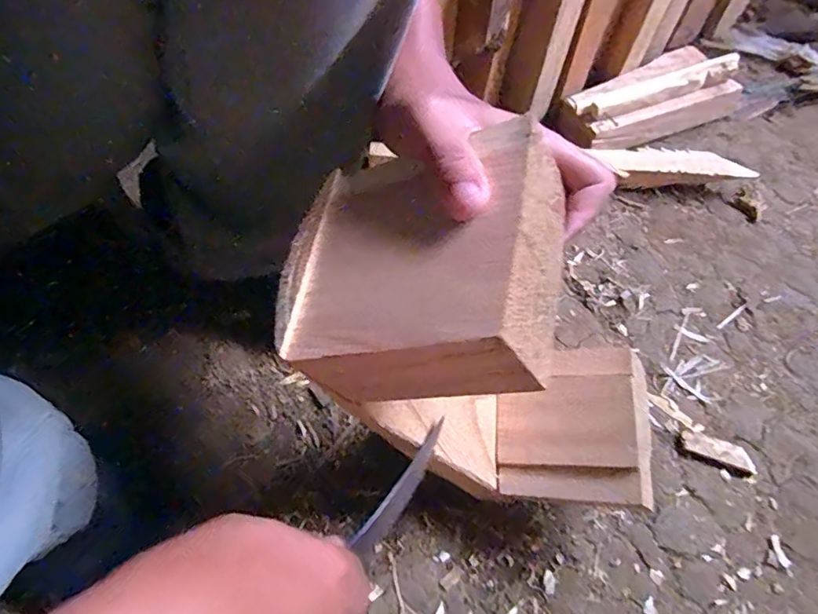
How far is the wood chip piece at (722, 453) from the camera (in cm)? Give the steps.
Endpoints: (679, 436), (755, 466)
Real size ≈ 7.0 cm
Apparent size = √((755 - 679)² + (466 - 436)²) = 82 px
Focal length ≈ 520 px
Depth = focal length · real size / apparent size = 520 · 7.0 / 82 = 44.4 cm
